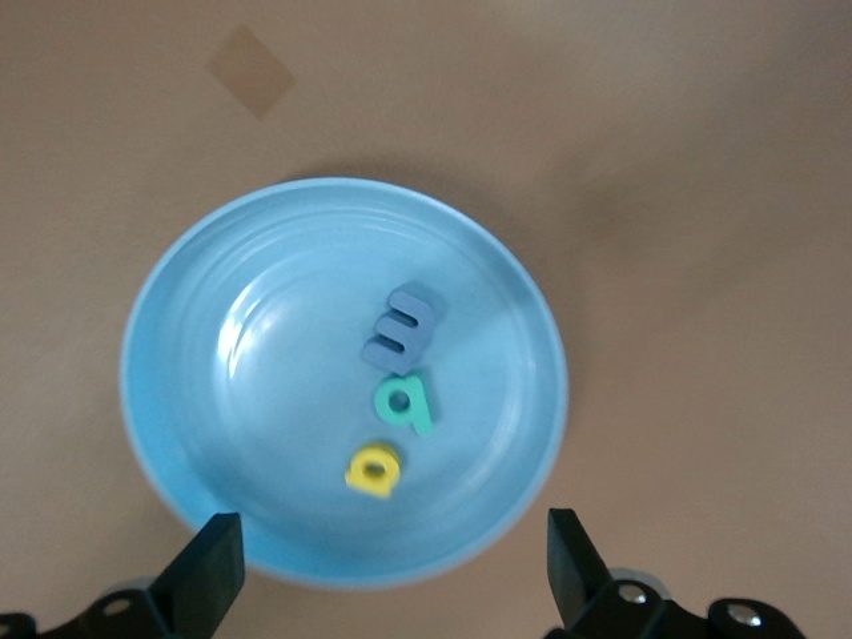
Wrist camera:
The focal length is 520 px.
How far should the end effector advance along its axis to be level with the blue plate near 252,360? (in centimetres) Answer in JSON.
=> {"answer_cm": 8.4}
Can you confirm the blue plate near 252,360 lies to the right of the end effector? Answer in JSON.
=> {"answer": false}
